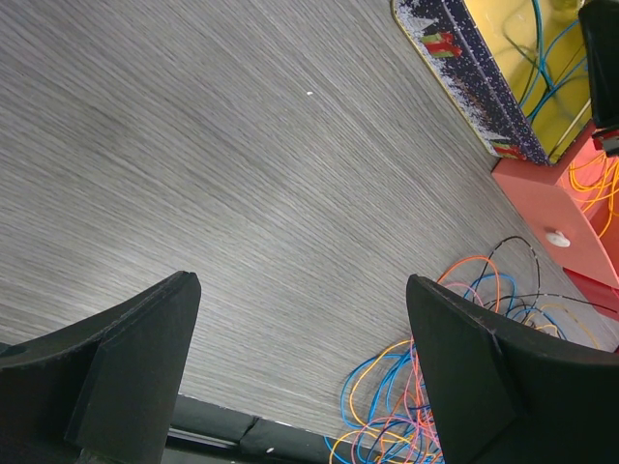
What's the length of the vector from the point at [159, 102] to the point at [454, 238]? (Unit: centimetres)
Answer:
Approximately 26.2cm.
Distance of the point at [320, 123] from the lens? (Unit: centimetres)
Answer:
24.7cm from the camera.
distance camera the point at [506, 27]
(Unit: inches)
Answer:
Its depth is about 11.3in.
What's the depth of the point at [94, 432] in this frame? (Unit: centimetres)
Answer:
Approximately 7.6cm.
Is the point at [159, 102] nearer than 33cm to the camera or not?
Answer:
yes
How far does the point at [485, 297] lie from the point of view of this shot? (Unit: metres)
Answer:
The depth is 0.390m.
